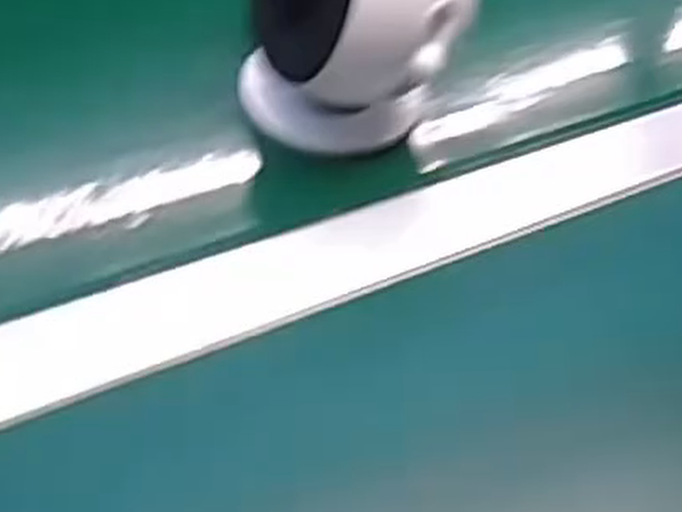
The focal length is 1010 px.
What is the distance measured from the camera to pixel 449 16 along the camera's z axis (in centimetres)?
43.7

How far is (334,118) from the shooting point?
1.660 ft

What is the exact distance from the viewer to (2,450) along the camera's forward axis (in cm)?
45.5

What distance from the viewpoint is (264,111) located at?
1.657ft

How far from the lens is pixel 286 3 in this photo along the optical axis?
451 mm

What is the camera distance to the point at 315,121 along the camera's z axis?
1.659ft
